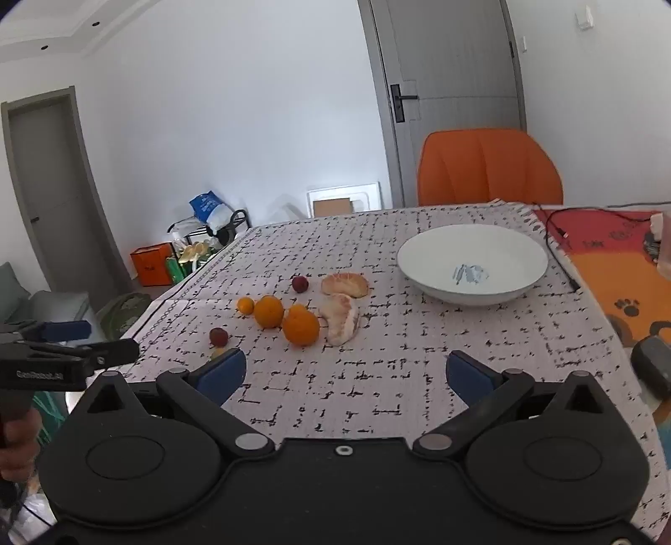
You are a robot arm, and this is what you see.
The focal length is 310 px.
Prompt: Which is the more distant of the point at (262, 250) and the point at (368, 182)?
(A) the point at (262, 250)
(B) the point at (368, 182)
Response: B

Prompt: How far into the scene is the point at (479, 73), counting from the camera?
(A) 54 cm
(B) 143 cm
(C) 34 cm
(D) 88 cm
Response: B

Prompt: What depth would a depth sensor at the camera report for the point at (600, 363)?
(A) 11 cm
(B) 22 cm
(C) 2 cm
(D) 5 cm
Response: B

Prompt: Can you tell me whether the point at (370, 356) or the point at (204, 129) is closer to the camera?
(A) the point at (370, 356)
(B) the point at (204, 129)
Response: A

